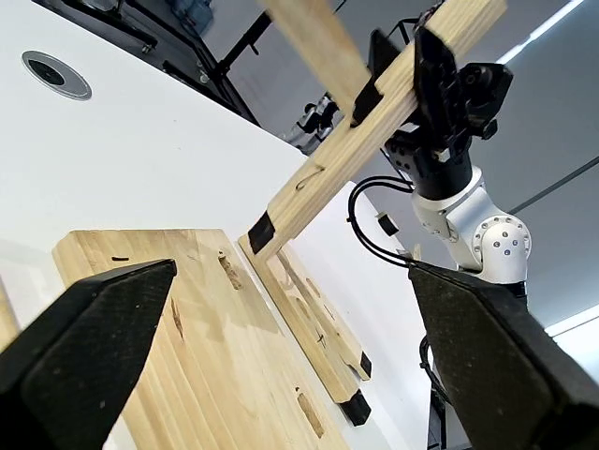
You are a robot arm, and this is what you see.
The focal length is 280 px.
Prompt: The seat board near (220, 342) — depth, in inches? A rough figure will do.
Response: around 8 inches

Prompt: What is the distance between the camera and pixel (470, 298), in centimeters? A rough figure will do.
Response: around 7 centimeters

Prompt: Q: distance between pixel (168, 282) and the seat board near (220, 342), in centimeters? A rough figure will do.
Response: around 13 centimeters

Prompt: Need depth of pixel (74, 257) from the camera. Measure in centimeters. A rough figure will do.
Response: around 17 centimeters

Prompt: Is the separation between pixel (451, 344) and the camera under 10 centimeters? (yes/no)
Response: yes

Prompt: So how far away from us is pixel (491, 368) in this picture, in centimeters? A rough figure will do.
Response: around 6 centimeters

